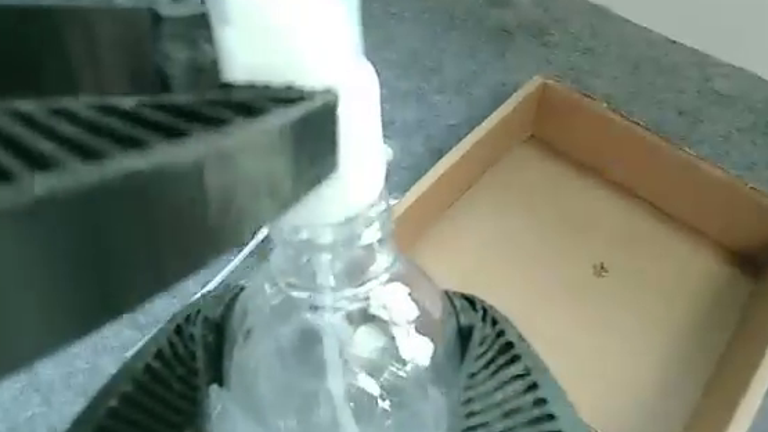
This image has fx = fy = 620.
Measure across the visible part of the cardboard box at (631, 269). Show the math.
Physical size: about 16.4 cm
Opposite edges: (494, 114), (756, 409)
Size in pixels = sqrt((756 - 494)^2 + (409 - 114)^2) = 395 px
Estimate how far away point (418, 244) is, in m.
0.303
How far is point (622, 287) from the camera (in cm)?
29.9
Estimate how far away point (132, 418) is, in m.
0.086
